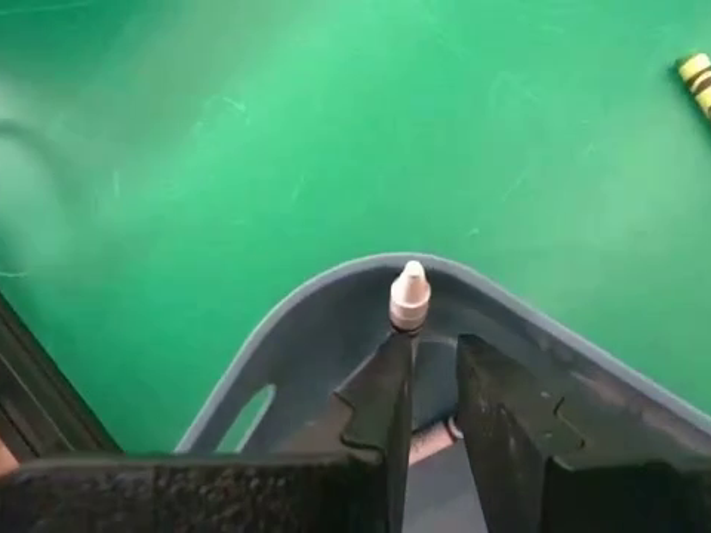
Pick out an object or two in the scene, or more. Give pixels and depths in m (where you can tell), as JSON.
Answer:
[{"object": "pale crayon", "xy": [409, 290], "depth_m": 0.098}, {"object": "grey-blue tray", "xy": [344, 289]}]

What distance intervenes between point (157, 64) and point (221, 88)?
0.03 m

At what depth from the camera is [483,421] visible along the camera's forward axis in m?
0.08

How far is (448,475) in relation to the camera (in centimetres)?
16.4

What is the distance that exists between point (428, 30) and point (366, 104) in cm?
3.6

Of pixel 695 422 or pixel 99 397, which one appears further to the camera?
pixel 99 397

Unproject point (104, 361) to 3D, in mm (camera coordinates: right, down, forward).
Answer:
(-99, 38, 197)

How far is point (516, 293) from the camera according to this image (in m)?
0.17

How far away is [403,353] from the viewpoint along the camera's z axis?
0.303ft

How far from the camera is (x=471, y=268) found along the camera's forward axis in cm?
16.9

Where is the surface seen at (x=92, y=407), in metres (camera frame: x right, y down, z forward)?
(-0.104, 0.056, 0.197)

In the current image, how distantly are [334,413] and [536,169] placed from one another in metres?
0.13

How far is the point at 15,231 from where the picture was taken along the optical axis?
20.8 centimetres

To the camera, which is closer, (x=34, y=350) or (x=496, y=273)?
(x=496, y=273)

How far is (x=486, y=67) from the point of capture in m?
0.17

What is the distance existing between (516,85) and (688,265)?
8.7cm

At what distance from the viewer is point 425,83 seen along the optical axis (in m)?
0.18
